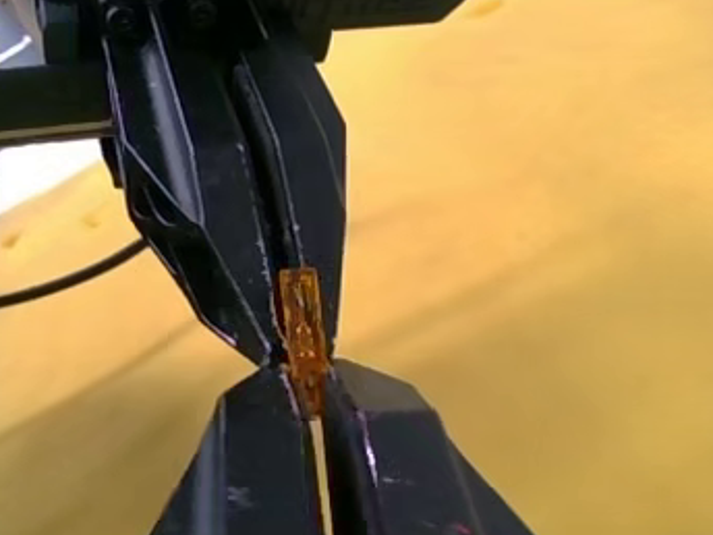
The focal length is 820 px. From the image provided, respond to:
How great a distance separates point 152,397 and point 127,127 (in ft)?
0.751

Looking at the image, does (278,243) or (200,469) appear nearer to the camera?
(200,469)

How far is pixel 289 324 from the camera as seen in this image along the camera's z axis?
0.097 metres

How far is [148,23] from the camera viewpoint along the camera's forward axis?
0.135m

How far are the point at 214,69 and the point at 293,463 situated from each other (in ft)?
0.265

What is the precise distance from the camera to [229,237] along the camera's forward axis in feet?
0.348

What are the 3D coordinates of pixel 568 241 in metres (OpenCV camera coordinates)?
(0.079, -0.009, 0.319)

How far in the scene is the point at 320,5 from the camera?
155mm

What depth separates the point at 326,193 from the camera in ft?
0.385

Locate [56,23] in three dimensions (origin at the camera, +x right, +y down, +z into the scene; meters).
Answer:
(-0.054, -0.044, 0.142)

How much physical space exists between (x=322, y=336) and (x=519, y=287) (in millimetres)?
222

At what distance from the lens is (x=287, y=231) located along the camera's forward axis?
11.1 centimetres

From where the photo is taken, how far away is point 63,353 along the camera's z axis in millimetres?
374

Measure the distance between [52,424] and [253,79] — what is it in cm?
26.1

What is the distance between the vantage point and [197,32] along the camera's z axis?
134 mm

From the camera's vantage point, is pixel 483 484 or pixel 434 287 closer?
pixel 483 484

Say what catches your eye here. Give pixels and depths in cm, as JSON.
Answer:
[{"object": "orange fuse", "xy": [299, 334], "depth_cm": 9.5}]

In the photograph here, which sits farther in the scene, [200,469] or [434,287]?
[434,287]
